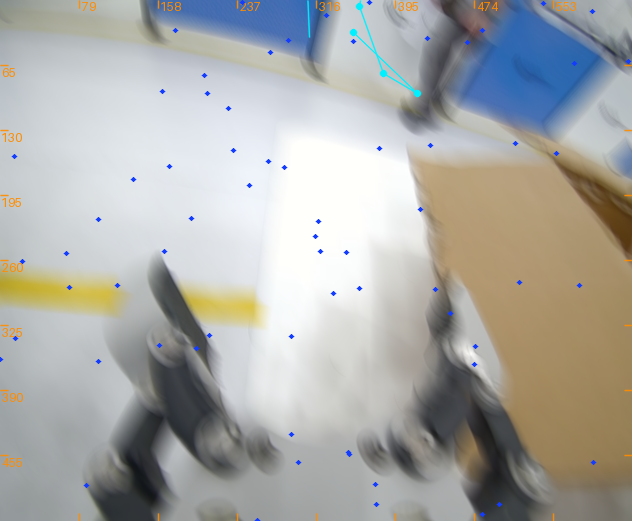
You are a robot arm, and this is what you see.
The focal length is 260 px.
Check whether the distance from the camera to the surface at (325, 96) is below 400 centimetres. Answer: Yes.
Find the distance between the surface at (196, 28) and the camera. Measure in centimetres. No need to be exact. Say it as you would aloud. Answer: Two hundred fifteen centimetres.
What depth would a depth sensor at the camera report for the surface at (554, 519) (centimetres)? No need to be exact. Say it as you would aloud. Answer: Nineteen centimetres.
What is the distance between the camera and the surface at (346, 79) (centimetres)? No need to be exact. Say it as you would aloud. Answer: Two hundred fifty-five centimetres.
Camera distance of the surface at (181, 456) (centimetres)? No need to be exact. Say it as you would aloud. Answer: Sixty-five centimetres.
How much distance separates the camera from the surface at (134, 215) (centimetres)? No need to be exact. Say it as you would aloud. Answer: One hundred four centimetres.
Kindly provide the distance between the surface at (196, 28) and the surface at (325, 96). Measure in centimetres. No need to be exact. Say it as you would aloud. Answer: One hundred twenty-five centimetres.
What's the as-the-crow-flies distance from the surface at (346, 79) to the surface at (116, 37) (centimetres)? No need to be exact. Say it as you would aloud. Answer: One hundred ninety-three centimetres.
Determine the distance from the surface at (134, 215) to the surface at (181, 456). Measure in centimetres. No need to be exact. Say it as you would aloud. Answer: Eighty-eight centimetres.
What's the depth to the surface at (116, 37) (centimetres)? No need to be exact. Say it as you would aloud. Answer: One hundred ninety centimetres.
